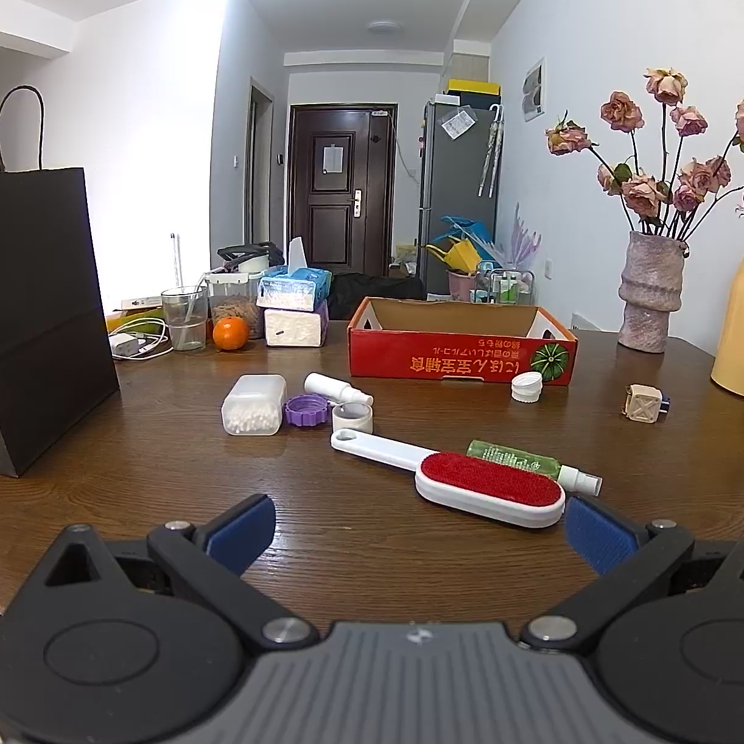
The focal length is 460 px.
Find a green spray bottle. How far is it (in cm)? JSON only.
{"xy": [525, 465], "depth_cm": 39.9}
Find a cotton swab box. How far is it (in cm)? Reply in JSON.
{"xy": [254, 404], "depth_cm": 47.1}
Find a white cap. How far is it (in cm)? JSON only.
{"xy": [526, 386], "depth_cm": 58.3}
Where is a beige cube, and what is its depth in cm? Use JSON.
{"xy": [642, 403], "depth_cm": 54.4}
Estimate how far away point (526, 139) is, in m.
2.41
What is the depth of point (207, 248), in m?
2.66
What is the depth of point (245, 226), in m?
3.46
